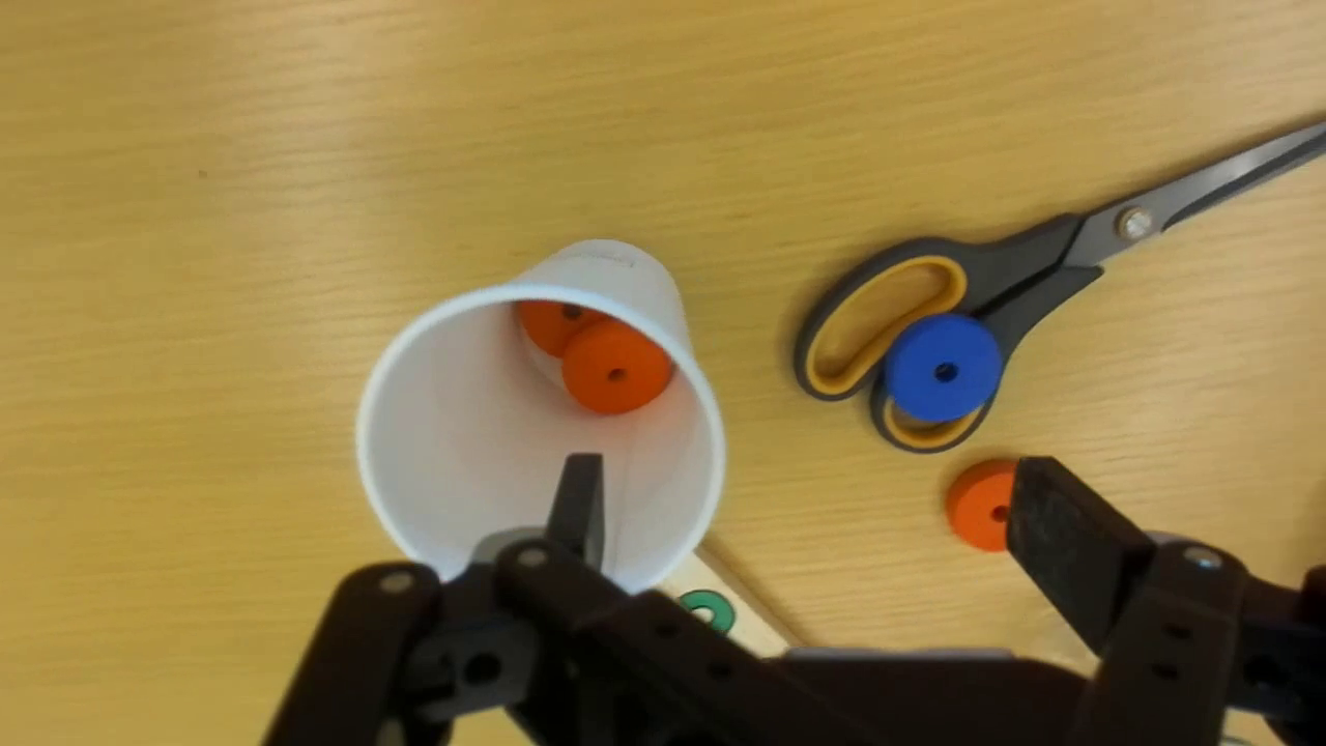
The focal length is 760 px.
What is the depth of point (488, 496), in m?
0.21
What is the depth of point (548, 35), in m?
0.24
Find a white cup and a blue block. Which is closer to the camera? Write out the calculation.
White cup: pixel (467, 434), depth ≈ 21.5 cm
Blue block: pixel (931, 361), depth ≈ 25.1 cm
Compare the depths: 21.5 < 25.1
Closer to the camera: white cup
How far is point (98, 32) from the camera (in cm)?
24.9
